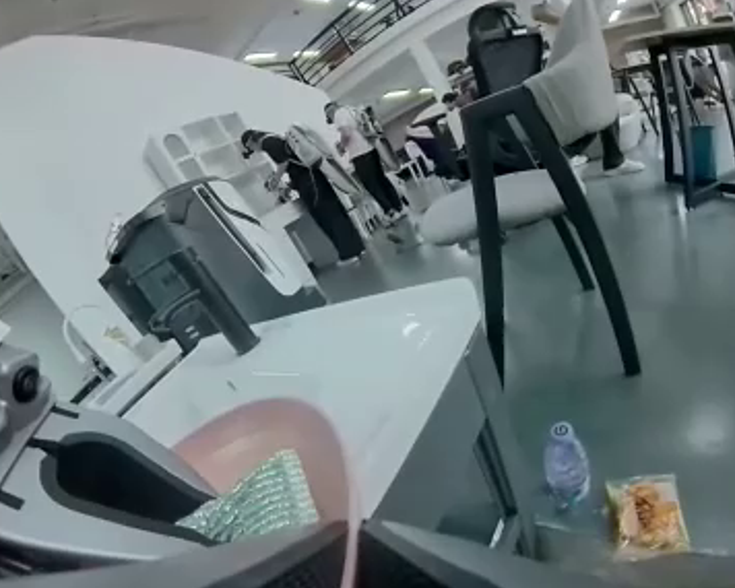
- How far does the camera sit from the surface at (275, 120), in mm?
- 3335 millimetres
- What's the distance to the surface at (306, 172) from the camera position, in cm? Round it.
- 265 centimetres
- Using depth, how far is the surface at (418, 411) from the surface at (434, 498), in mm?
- 69 millimetres
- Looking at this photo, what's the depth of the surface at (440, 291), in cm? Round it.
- 29 centimetres
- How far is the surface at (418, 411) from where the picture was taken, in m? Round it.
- 0.19 metres
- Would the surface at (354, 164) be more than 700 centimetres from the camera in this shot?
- No
